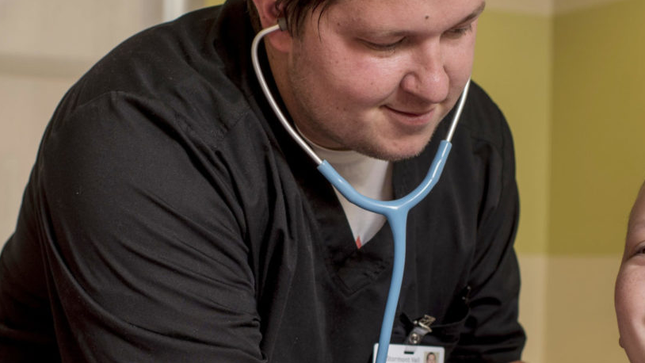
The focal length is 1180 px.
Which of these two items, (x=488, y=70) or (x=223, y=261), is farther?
(x=488, y=70)

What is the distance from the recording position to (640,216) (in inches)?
42.2

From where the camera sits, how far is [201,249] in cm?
112

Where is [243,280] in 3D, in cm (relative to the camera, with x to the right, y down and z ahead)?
(-8, 10, 115)

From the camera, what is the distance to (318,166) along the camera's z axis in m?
1.27

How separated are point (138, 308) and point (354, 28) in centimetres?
35

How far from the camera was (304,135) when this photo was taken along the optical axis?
50.6 inches

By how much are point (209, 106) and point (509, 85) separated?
319cm

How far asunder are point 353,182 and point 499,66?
3.03 meters

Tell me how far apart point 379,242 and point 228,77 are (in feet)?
0.84

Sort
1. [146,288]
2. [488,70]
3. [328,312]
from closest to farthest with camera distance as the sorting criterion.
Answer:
[146,288] → [328,312] → [488,70]

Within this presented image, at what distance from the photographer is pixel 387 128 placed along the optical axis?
4.01 feet

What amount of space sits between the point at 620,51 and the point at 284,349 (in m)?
2.99

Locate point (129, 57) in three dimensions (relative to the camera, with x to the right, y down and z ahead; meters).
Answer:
(-0.20, -0.13, 1.25)

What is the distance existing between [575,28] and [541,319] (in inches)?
41.4

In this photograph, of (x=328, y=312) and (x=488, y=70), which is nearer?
(x=328, y=312)

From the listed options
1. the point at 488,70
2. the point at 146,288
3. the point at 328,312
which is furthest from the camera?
the point at 488,70

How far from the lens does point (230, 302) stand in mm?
1110

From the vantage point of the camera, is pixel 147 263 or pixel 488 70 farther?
pixel 488 70

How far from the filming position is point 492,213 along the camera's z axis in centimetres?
153

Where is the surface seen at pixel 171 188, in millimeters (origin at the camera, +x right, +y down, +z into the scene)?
(-145, 7, 1126)

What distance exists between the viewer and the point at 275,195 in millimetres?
1238

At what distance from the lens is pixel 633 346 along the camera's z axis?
1026 mm
